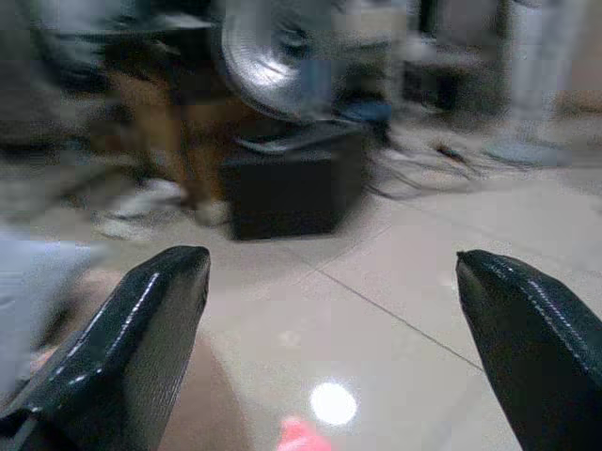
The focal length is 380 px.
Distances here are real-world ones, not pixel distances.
Point (231, 51) and point (52, 314) sit about 897 mm from each other.
From where the picture was taken, point (52, 314) is about 460 mm away.
Measured from the camera, the closer of point (158, 302) and point (231, 51) is point (158, 302).
A string stretched from point (562, 359) to point (210, 370) would measure 463 mm.
In camera coordinates, point (262, 45) has a depth of 1139 mm.
The range from the camera to point (210, 370) is 470 mm.
Point (213, 53) lies at a distance from point (262, 45) of about 196 mm.
